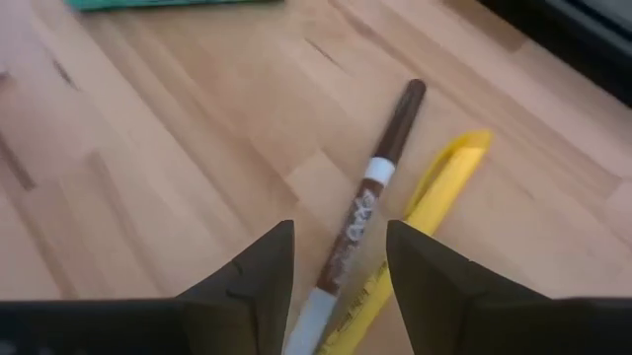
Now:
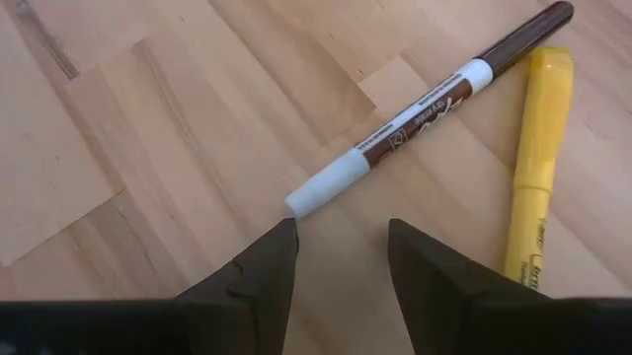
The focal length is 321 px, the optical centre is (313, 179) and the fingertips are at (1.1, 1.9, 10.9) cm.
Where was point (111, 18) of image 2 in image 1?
[67, 136]
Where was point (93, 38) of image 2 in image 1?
[50, 154]
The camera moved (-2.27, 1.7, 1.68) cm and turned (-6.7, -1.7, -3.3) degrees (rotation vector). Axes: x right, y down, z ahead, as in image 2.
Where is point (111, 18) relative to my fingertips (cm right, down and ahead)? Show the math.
In image 1: (67, 136)
Lens distortion: small
Corrected for the turn = (67, 136) rotated by (6.7, 1.7, 3.3) degrees = (80, 84)
Parallax in y = 84 - 18 = 66 px
Pixels from centre = 84 - 179 = -95 px
Depth = (focal length * move down - pixels from centre * move ahead) / parallax = (321 * 1.7 - (-95) * 1.68) / 66 = (545.7 - (-159.6)) / 66 = 705.3 / 66 = 10.7 cm
Right of the camera = (x - centre x) * depth / focal length = (111 - 313) * 10.7 / 321 = -6.7 cm
Down from the camera = (y - centre y) * depth / focal length = (18 - 179) * 10.7 / 321 = -5.4 cm
From the fingertips = (right, down, depth) - fingertips = (-6.7, -5.4, 10.7) - (1.1, 1.9, 10.9) = (-7.8, -7.3, -0.2) cm
If I closed now, would that point be between the fingertips? no
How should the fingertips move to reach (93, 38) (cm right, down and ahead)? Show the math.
In image 1: (50, 154)
Lens distortion: small
Corrected for the turn = (50, 154) rotated by (6.7, 1.7, 3.3) degrees = (64, 102)
Parallax in y = 102 - 38 = 64 px
Pixels from centre = 102 - 179 = -77 px
Depth = (focal length * move down - pixels from centre * move ahead) / parallax = (321 * 1.7 - (-77) * 1.68) / 64 = (545.7 - (-129.36)) / 64 = 675.06 / 64 = 10.5 cm
Right of the camera = (x - centre x) * depth / focal length = (93 - 313) * 10.5 / 321 = -7.2 cm
Down from the camera = (y - centre y) * depth / focal length = (38 - 179) * 10.5 / 321 = -4.6 cm
From the fingertips = (right, down, depth) - fingertips = (-7.2, -4.6, 10.5) - (1.1, 1.9, 10.9) = (-8.3, -6.5, -0.4) cm
If I closed now, would that point be between the fingertips? no
